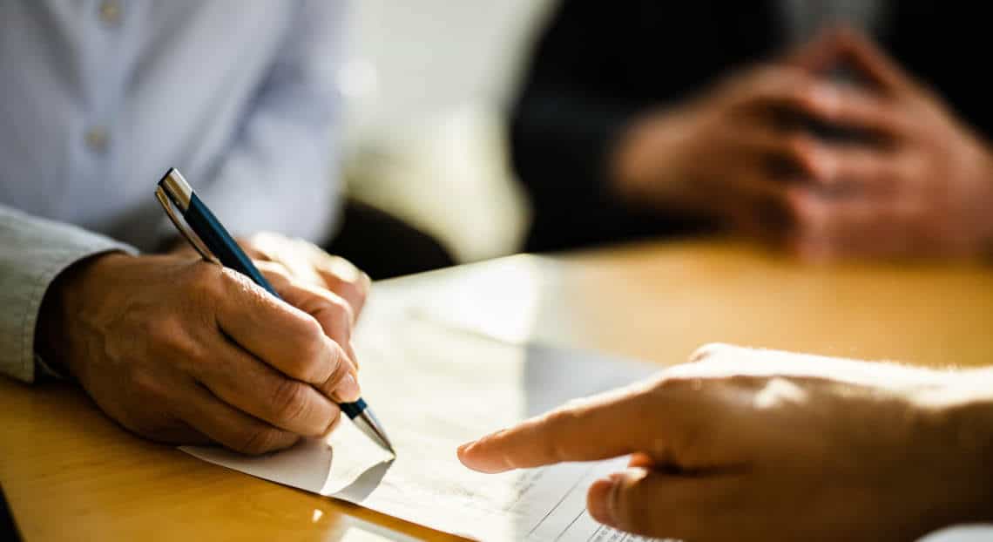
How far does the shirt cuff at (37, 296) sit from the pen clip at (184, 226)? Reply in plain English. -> 7.3 cm or so.
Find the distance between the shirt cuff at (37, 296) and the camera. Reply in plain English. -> 47.7 cm or so.
